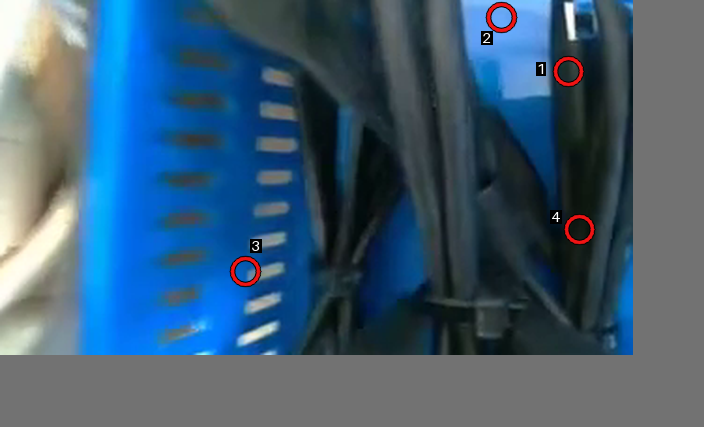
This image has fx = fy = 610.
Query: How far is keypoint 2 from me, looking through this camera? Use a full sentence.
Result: The distance between the camera and keypoint 2 comes out to 12.8 centimetres.
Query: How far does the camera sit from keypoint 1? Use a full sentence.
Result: The distance between the camera and keypoint 1 comes out to 10.5 centimetres.
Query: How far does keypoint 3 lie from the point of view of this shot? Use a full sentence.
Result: Measured from the camera, keypoint 3 is 12.3 centimetres away.
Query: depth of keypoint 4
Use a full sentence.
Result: Looking through the camera, keypoint 4 is about 10.1 centimetres away.
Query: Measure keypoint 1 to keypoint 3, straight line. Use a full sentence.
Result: The estimated distance from keypoint 3 to keypoint 1 is 7.2 centimetres.
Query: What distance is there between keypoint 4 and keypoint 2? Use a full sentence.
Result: Taking depth into account, keypoint 4 and keypoint 2 are 5.2 centimetres apart.
